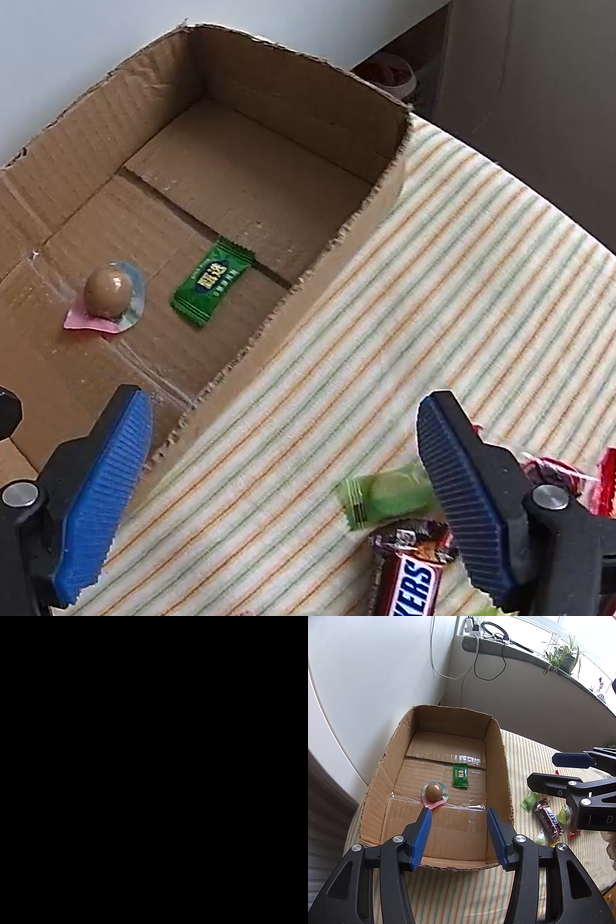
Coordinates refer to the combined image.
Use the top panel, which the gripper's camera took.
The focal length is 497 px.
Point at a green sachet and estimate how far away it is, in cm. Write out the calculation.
Position in the image: (213, 281)
Opposite edges: (182, 318), (238, 245)
Size in pixels = sqrt((238 - 182)^2 + (318 - 245)^2) = 92 px
True size ≈ 4.7 cm
Depth = focal length * true size / size in pixels = 497 * 4.7 / 92 = 25.4 cm
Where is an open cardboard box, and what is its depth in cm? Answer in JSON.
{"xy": [343, 242], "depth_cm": 19.5}
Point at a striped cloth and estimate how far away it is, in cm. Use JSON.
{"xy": [560, 307], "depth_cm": 22.6}
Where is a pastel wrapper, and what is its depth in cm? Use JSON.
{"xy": [107, 292], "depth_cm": 23.9}
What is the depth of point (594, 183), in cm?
59.7
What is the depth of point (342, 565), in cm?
18.5
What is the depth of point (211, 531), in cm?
19.6
